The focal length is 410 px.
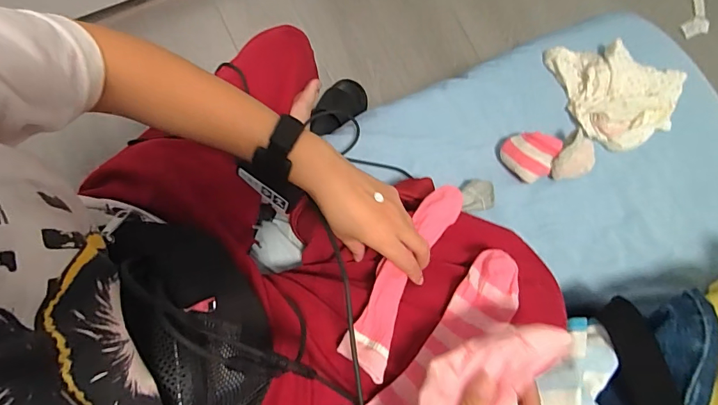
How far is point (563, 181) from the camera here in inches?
23.88

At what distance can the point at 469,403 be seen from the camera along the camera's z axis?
12.53 inches

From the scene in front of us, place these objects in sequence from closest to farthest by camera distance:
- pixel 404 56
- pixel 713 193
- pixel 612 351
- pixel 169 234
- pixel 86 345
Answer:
pixel 86 345 < pixel 169 234 < pixel 612 351 < pixel 713 193 < pixel 404 56

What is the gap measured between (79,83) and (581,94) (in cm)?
63.7

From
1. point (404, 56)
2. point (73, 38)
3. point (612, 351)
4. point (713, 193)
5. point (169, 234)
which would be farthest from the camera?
point (404, 56)

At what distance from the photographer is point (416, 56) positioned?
3.774ft

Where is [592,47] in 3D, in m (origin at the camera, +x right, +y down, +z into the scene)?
(0.380, -0.251, 0.666)

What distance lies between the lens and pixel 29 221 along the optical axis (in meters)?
0.233

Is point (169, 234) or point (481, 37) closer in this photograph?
point (169, 234)

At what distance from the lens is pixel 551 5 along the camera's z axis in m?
1.179

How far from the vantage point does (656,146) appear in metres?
0.622

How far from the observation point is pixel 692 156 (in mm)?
625

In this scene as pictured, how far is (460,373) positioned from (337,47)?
1.028m

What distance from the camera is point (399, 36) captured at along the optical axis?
1.161 m

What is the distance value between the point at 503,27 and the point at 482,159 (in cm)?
81.1

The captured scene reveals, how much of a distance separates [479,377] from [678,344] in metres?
0.257

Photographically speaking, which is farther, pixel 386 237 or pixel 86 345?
pixel 386 237

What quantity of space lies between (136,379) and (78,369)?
0.036 metres

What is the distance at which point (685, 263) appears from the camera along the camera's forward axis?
0.581m

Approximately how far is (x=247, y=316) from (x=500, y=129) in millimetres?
458

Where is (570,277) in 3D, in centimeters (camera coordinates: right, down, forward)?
(30.3, 10.7, 58.6)

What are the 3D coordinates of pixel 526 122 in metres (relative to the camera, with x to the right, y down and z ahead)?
(0.258, -0.123, 0.629)
